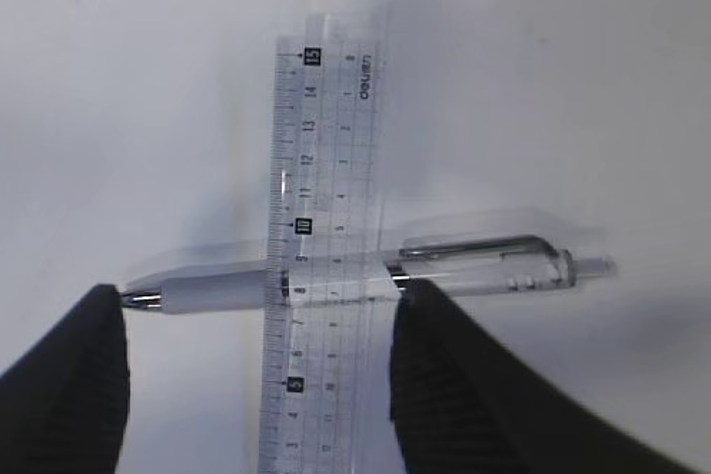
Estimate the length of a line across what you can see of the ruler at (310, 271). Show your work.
Actual size ≈ 3.0 cm
Edges: (267, 270), (367, 274)
Size in pixels = √((367 - 267)² + (274 - 270)²) = 100 px
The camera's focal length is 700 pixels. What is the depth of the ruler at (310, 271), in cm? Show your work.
Depth = focal length × actual size / size in pixels = 700 × 3.0 / 100 = 21.0 cm
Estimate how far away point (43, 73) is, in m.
0.23
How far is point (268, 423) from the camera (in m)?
0.22
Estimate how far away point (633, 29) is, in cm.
21.0
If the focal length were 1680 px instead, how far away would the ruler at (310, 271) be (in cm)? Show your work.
Depth = focal length × actual size / size in pixels = 1680 × 3.0 / 100 = 50.4 cm
